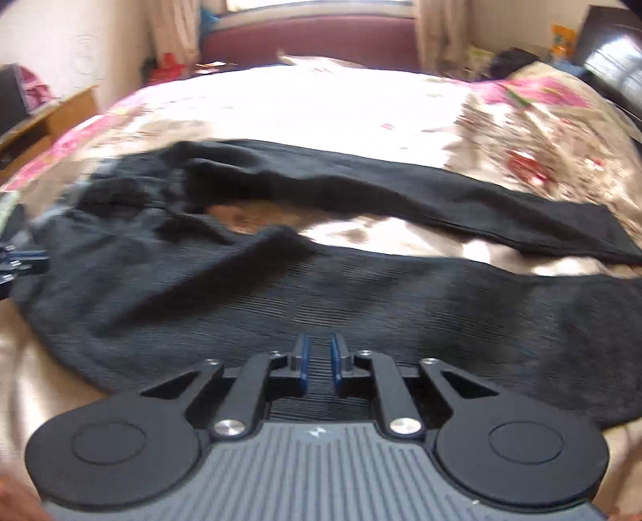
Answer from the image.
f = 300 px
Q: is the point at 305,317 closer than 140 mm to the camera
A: No.
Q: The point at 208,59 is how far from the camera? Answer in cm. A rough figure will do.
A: Roughly 175 cm.
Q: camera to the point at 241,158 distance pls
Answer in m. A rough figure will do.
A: Roughly 0.34 m.
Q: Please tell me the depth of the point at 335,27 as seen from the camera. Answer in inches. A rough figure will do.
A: Roughly 59 in.
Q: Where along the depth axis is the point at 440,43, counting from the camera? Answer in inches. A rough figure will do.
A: Roughly 56 in.
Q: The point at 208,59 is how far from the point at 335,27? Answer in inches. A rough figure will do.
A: Roughly 39 in.
